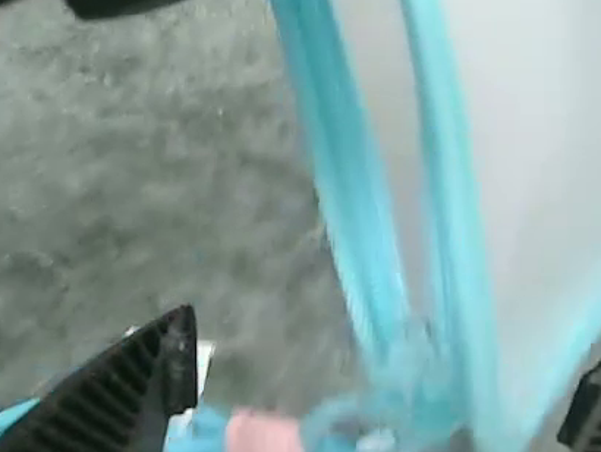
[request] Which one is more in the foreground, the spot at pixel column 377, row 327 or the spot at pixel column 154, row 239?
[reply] The spot at pixel column 377, row 327
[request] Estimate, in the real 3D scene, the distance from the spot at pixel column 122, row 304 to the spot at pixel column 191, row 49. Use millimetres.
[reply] 96 mm
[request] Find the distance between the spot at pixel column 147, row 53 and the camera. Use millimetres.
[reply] 235 mm
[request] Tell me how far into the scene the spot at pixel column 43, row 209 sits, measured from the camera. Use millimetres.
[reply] 214 mm
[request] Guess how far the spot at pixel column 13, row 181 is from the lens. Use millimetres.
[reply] 212 mm
